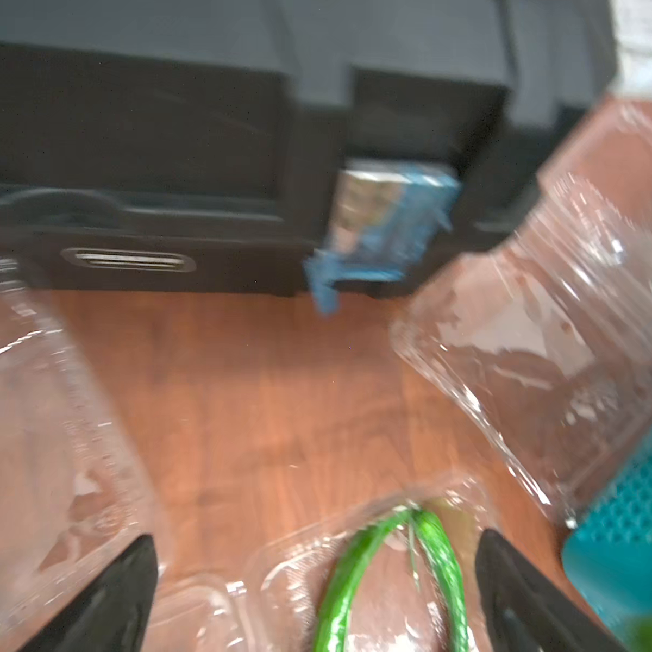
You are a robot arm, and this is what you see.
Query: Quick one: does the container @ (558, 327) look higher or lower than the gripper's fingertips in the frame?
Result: Higher
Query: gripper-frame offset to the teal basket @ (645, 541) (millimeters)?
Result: 164 mm right, 85 mm down, 57 mm forward
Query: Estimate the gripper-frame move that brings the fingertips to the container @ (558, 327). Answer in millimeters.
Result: 182 mm right, 37 mm down, 191 mm forward
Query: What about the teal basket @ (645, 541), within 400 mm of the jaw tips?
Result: Yes
